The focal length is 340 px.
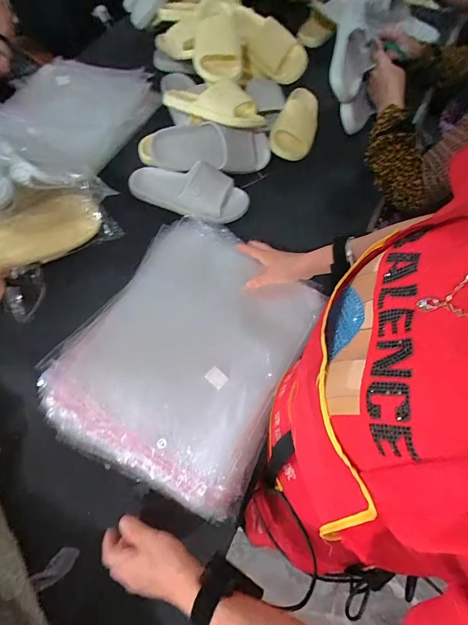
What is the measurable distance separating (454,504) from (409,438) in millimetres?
34

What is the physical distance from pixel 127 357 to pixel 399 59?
90.1 cm

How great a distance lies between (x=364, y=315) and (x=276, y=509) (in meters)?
0.384

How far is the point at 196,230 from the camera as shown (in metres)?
0.643

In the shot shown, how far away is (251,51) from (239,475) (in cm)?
94.8

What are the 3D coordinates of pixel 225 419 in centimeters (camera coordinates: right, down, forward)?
(-1.3, 16.3, 52.2)

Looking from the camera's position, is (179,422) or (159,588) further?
(179,422)

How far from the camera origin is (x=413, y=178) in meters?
0.726

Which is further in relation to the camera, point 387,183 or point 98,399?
point 387,183

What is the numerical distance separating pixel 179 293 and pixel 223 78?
507 mm

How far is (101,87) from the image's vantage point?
36.84 inches

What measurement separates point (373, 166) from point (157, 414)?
69.2 cm

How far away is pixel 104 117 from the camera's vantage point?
94.4 centimetres

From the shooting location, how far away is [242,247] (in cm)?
63.2

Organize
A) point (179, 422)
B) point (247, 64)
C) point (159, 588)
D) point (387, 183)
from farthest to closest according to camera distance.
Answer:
point (247, 64), point (387, 183), point (179, 422), point (159, 588)

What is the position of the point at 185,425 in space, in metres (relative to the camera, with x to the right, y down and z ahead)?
(-0.074, 0.172, 0.522)

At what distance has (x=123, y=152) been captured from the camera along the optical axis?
803 mm

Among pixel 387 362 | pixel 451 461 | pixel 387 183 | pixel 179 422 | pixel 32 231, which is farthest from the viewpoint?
pixel 387 183

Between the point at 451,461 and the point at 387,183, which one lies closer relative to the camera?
the point at 451,461

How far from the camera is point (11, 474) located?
0.547 meters

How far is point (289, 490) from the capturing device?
1.483 feet

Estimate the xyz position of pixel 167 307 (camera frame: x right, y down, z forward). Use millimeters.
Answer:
(-114, -8, 588)

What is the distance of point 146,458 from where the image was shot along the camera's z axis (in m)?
0.495
